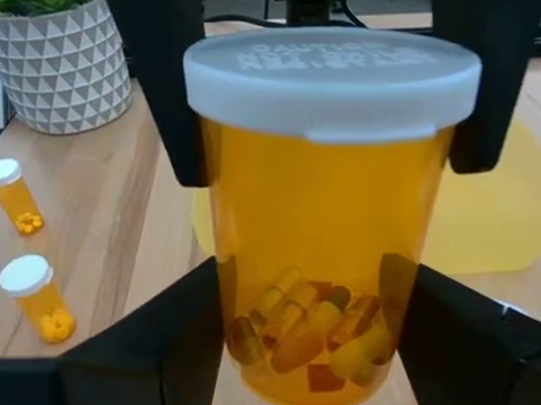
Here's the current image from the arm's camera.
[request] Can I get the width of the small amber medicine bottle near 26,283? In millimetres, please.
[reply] 24 mm
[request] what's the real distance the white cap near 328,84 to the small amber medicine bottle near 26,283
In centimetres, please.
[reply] 23.8 cm
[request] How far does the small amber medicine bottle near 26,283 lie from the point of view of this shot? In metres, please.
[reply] 0.238 m
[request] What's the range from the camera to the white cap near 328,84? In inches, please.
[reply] 2.3 in
